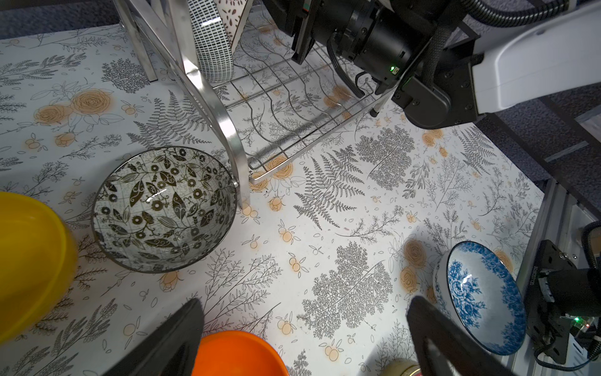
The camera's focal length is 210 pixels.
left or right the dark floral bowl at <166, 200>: Left.
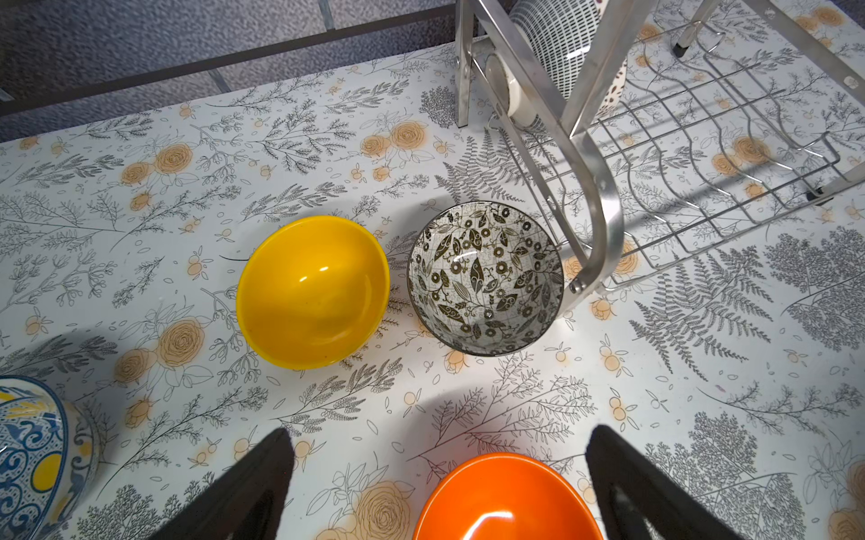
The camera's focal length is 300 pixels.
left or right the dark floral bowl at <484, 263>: Right.
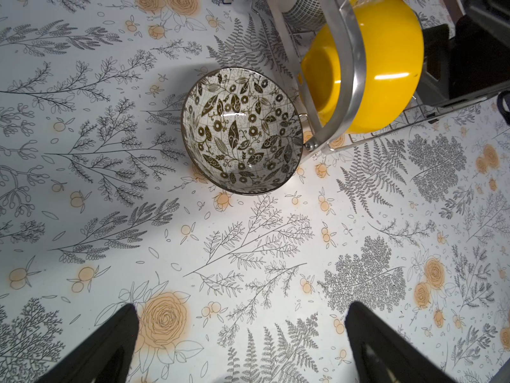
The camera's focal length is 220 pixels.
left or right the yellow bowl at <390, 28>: Right.
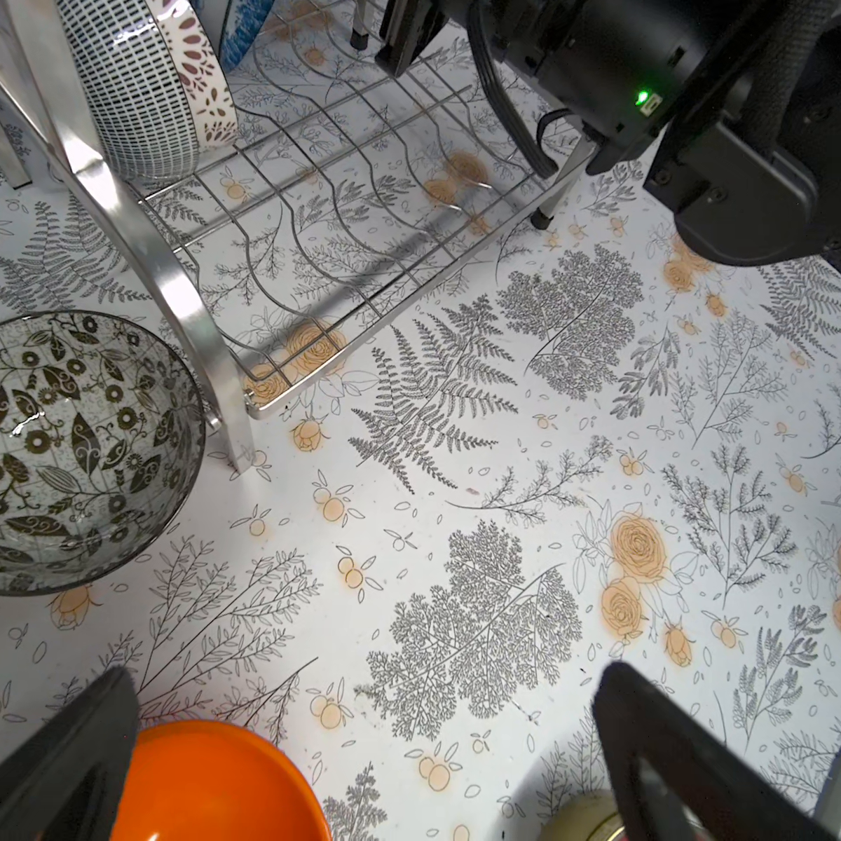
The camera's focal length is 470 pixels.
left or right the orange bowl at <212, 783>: Left.
